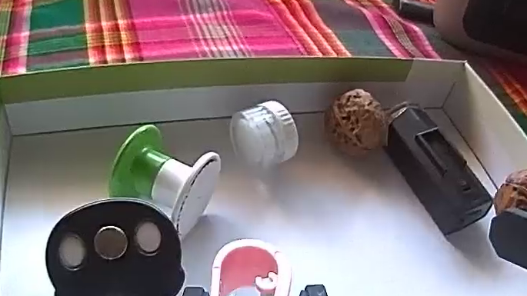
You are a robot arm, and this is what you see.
direction to move the green-and-white spool to reach the walnut, left or right: right
In image terms, the vertical direction the walnut must move to reach the green-and-white spool is down.
With the long black case at x=434, y=165 as the reference, the green-and-white spool lies to the left in the picture.
